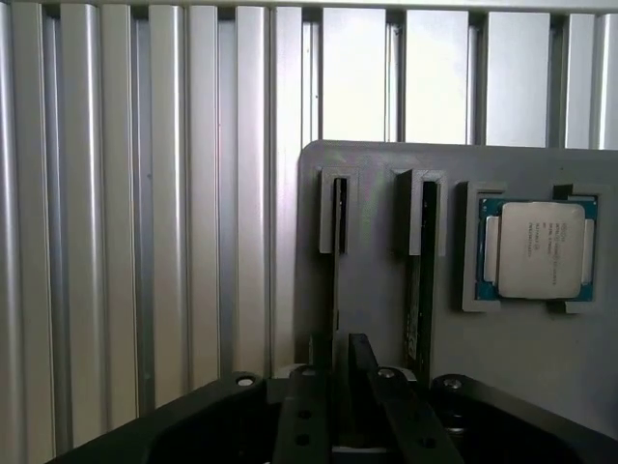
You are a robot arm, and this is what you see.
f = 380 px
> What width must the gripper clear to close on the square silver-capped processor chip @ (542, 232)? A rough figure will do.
0.04 m.
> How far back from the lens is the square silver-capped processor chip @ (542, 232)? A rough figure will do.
0.16 m.
